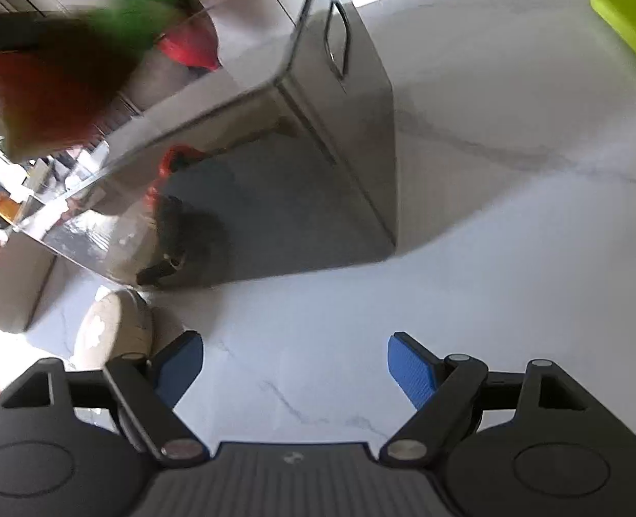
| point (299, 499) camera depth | 5.0 centimetres. |
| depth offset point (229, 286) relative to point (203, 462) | 21.5 centimetres. |
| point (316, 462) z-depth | 5.7 centimetres. |
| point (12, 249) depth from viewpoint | 46.1 centimetres. |
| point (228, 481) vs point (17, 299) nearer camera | Point (228, 481). |
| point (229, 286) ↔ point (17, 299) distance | 42.3 centimetres. |
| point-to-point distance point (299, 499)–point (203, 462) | 1.7 centimetres. |
